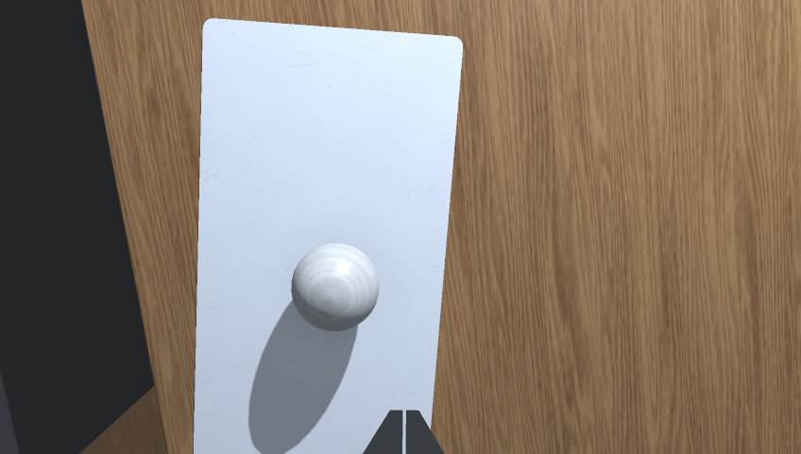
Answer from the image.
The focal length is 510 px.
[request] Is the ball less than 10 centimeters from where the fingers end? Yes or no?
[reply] no
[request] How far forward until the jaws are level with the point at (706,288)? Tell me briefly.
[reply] 25.7 centimeters or so.
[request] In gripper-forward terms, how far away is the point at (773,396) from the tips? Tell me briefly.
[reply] 25.9 centimeters from the fingertips.
